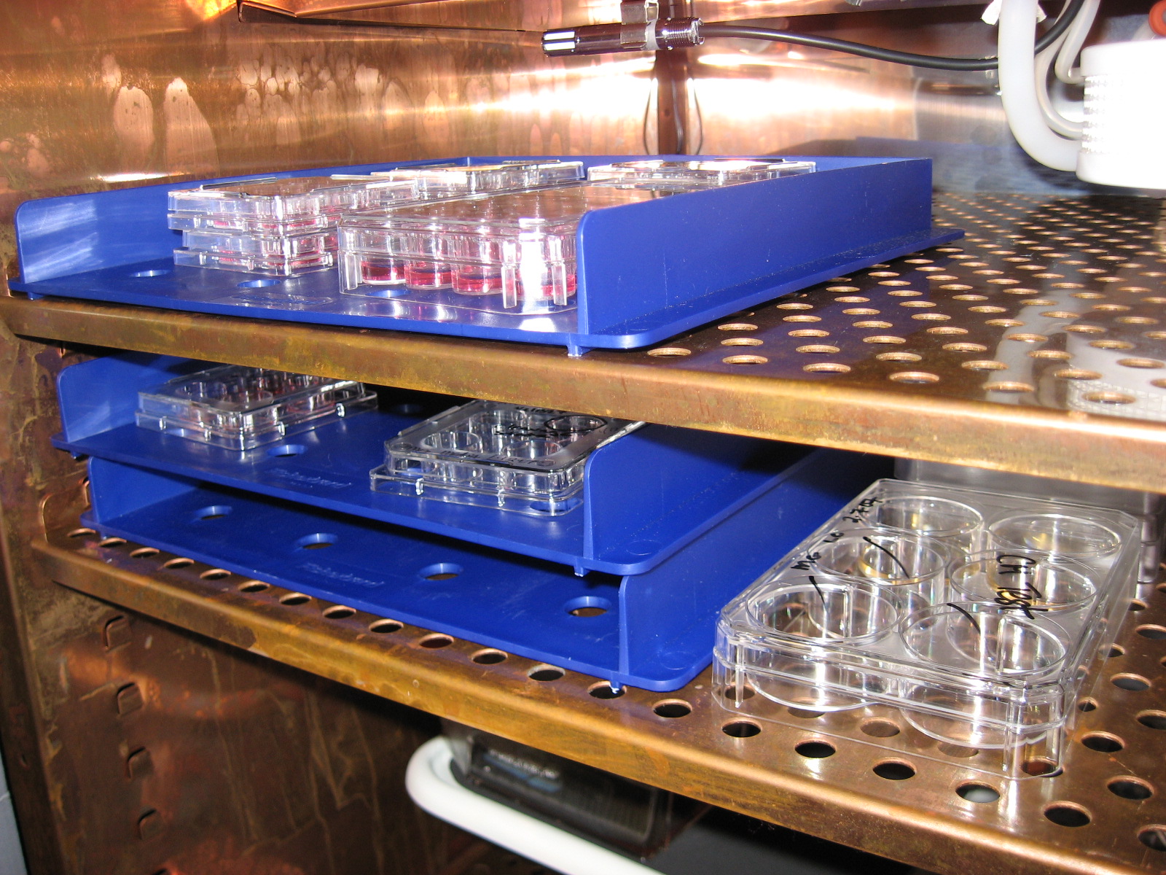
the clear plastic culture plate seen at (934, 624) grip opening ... 7.6 centimeters
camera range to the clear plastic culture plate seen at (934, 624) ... 40.7 centimeters
